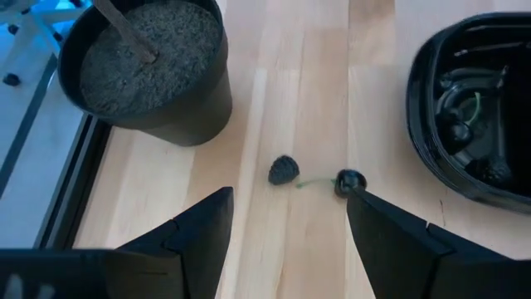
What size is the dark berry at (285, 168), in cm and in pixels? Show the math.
Real span ≈ 2.7 cm
Edge pixels: (271, 183), (293, 160)
Span in pixels = √((293 - 271)² + (183 - 160)²) = 32 px
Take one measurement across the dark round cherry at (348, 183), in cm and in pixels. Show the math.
Real span ≈ 2.3 cm
Edge pixels: (335, 183), (366, 183)
Span in pixels = 366 - 335 = 31 px
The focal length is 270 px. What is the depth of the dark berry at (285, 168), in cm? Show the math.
Depth = focal length · real span / span in pixels = 270 · 2.7 / 32 = 22.8 cm
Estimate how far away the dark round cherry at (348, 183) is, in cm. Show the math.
Depth = focal length · real span / span in pixels = 270 · 2.3 / 31 = 20.0 cm
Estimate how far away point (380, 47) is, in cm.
26.8
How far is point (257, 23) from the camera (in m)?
0.301
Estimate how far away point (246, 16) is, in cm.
30.7
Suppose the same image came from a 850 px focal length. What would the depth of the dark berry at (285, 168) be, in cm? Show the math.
Depth = focal length · real span / span in pixels = 850 · 2.7 / 32 = 71.7 cm
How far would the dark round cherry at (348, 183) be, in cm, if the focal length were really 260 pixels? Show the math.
Depth = focal length · real span / span in pixels = 260 · 2.3 / 31 = 19.3 cm
